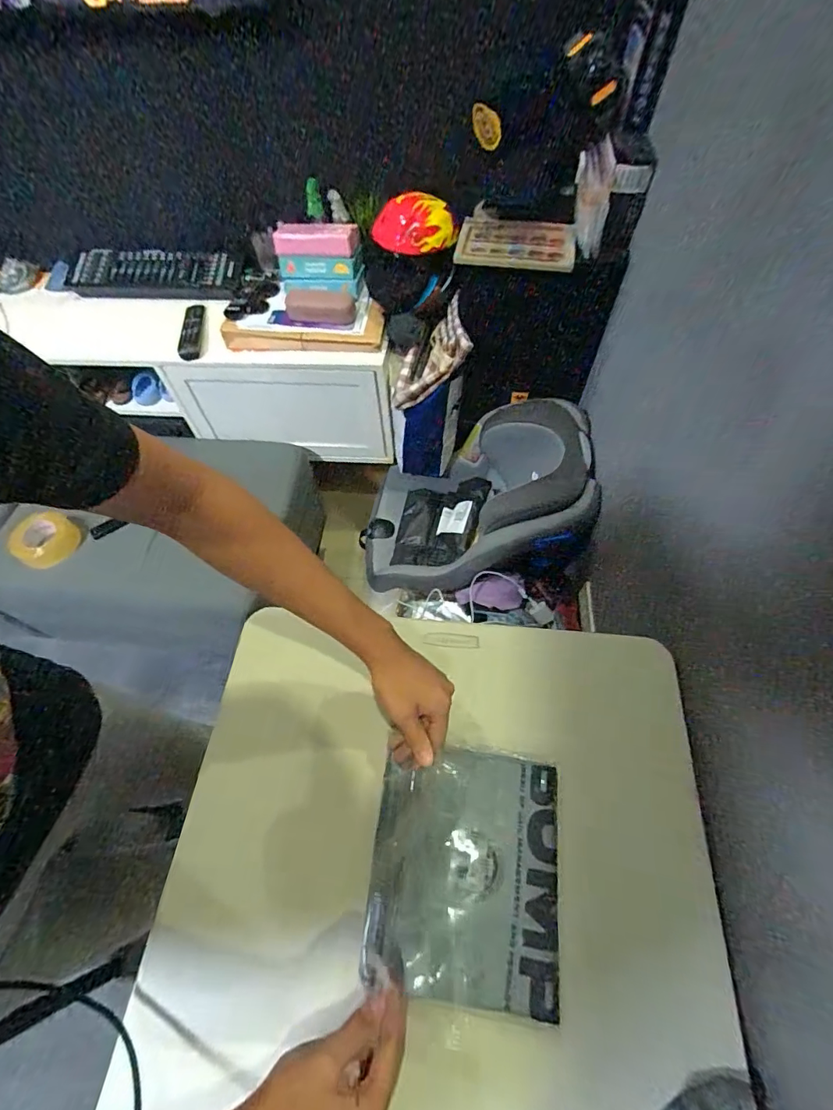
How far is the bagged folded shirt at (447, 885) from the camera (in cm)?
47.5
